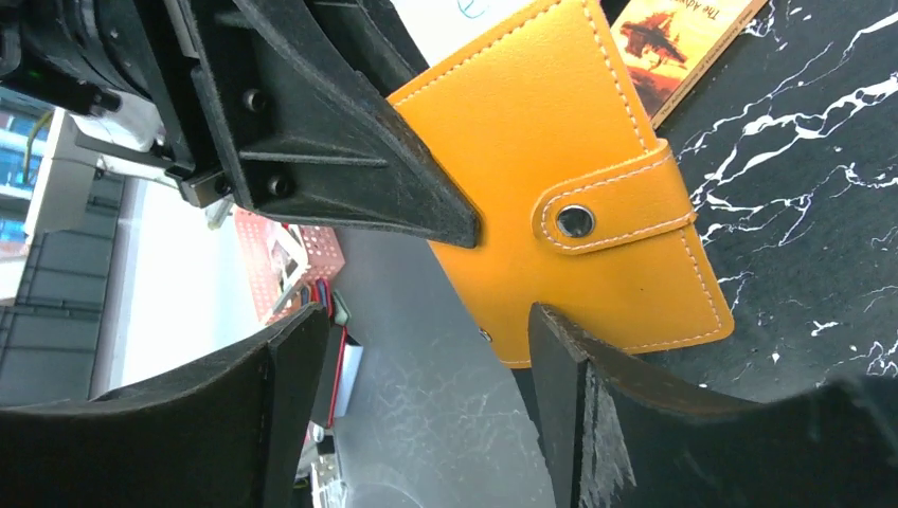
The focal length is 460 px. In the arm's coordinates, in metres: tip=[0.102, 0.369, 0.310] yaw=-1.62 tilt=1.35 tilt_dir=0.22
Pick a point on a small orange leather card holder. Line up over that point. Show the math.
Small orange leather card holder: pixel (525, 115)
Where the gripper would land: (473, 321)
Error right in the image ~ 0.055 m
Error up in the image ~ 0.039 m
Image right, in the arm's axes = (cos(yaw), sin(yaw)) = (cos(-1.62), sin(-1.62)) = (-0.049, -0.999)
Image up, in the arm's axes = (-sin(yaw), cos(yaw)) = (0.999, -0.049)
Move = error right * image right + error up * image up = 0.055 * (-0.049, -0.999) + 0.039 * (0.999, -0.049) = (0.036, -0.057) m
Goal = tip + move = (0.102, 0.369) + (0.036, -0.057) = (0.138, 0.312) m
Distance to move = sqrt(0.036**2 + (-0.057)**2) = 0.067 m
Lined up already (within 0.02 m)? 0.067 >= 0.02, so no
